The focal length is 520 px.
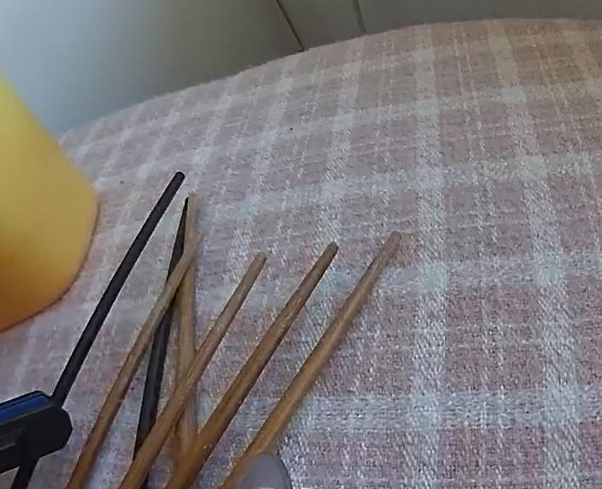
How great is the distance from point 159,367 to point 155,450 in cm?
3.9

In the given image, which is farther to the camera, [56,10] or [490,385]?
[56,10]

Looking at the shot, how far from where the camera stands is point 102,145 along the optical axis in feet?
1.11

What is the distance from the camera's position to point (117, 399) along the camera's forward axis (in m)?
0.18

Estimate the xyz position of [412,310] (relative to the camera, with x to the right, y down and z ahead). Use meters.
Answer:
(0.036, 0.021, 0.164)

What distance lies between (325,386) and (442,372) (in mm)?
37

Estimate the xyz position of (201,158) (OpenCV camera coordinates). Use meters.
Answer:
(-0.052, -0.047, 0.271)

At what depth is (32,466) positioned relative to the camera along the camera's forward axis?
184mm

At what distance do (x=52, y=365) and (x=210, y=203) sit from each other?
106 millimetres

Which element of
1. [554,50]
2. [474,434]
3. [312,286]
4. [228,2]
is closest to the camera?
[474,434]

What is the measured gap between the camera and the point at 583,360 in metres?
0.13

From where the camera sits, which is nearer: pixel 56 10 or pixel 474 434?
pixel 474 434

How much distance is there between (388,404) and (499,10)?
12.59 inches

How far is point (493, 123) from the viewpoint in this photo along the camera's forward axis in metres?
0.21

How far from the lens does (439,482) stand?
125 mm

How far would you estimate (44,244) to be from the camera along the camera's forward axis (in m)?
0.23

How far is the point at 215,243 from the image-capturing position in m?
0.22

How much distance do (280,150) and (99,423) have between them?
0.483ft

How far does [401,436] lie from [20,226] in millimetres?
193

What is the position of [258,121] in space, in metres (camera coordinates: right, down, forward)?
(-0.022, -0.067, 0.272)

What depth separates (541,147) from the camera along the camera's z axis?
0.19 m

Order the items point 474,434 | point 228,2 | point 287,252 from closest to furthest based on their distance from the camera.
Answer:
point 474,434 → point 287,252 → point 228,2

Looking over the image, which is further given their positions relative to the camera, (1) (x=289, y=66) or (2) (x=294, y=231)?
(1) (x=289, y=66)
